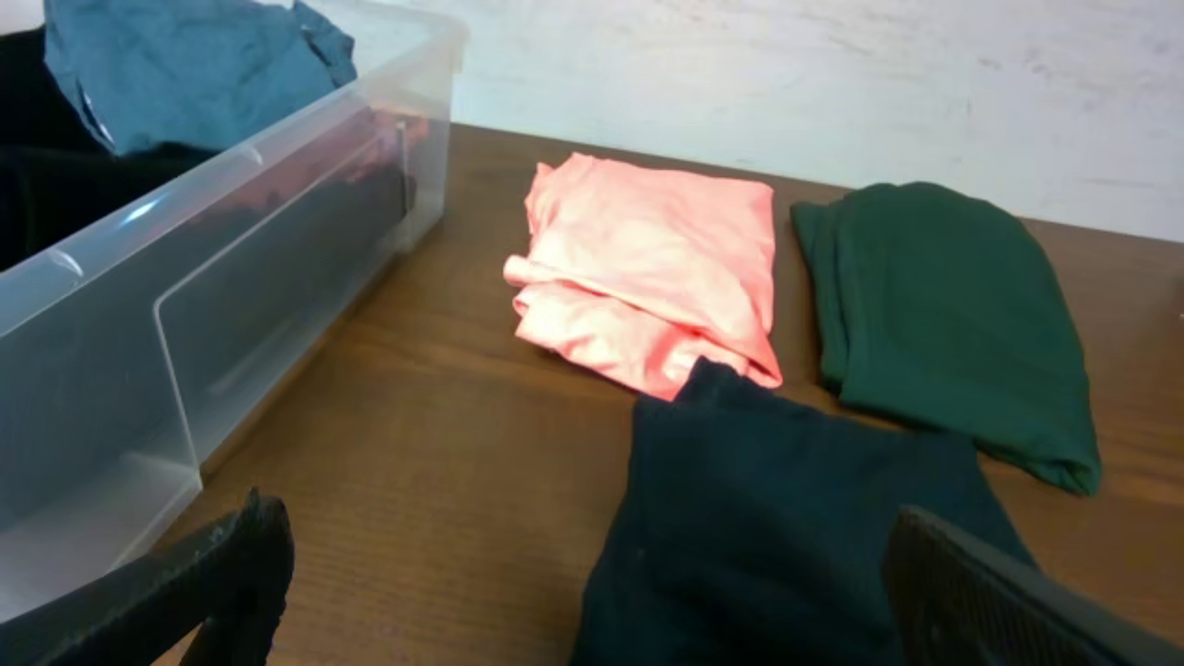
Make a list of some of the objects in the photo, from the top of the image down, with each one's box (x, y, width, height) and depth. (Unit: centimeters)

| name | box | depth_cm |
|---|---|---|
| blue denim cloth | [44, 0, 313, 155] | 29.8 |
| clear plastic bin | [0, 2, 464, 620] | 20.1 |
| pink folded cloth | [503, 154, 280, 246] | 38.0 |
| dark green folded cloth | [792, 183, 309, 311] | 36.4 |
| black cloth | [572, 361, 460, 305] | 24.4 |

